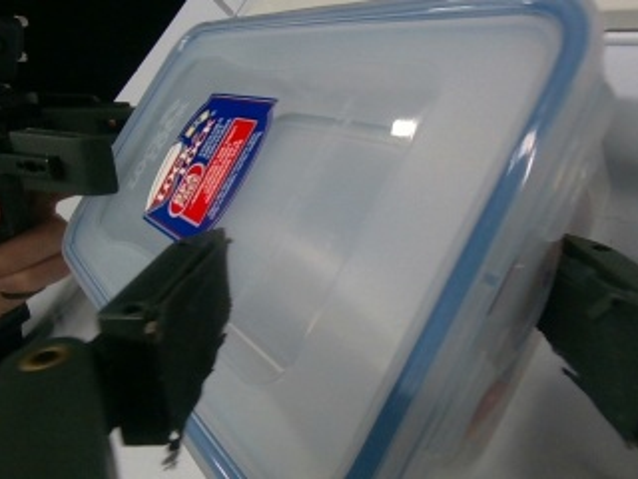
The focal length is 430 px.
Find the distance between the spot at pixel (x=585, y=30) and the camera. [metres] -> Roughly 0.08 m.
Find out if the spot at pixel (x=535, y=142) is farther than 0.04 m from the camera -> yes
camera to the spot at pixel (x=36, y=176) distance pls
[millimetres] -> Approximately 177 mm.
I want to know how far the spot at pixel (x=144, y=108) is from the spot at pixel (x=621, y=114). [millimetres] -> Roughly 188 mm.
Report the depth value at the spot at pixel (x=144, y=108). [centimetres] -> Depth: 20 cm.
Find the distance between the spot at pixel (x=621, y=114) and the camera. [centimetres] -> Approximately 14 cm.
